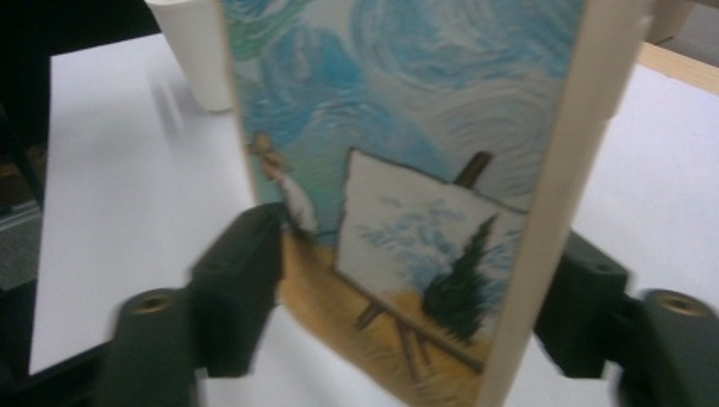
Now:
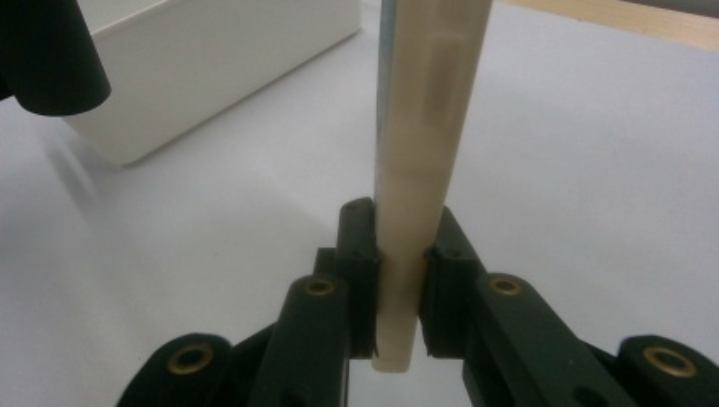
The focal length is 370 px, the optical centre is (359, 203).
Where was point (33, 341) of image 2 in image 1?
[109, 231]
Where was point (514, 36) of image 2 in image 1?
hidden
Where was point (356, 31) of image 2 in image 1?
hidden
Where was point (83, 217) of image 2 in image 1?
[169, 146]
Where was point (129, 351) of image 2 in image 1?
[181, 260]
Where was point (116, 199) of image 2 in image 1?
[198, 137]
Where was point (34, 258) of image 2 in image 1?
[124, 168]
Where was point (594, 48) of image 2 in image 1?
[675, 104]
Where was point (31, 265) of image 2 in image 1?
[120, 173]
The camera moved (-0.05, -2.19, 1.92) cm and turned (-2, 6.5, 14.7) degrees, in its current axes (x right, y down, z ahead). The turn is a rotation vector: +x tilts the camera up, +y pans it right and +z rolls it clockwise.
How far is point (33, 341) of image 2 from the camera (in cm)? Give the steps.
Same point in image 1: (109, 231)
Lens distortion: small
Corrected for the turn = (109, 231) rotated by (2, -6.5, -14.7) degrees = (60, 293)
Shift in y = 293 - 341 = -48 px
Pixels from centre = 293 - 203 = 90 px
Depth = (focal length * move down - pixels from centre * move ahead) / shift = (370 * (-2.19) - 90 * 1.92) / (-48) = (-810.3 - 172.8) / (-48) = -983.1 / (-48) = 20.5 cm
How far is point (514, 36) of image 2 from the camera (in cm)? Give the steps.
Same point in image 1: hidden, so can't triangulate
Depth: about 32.8 cm
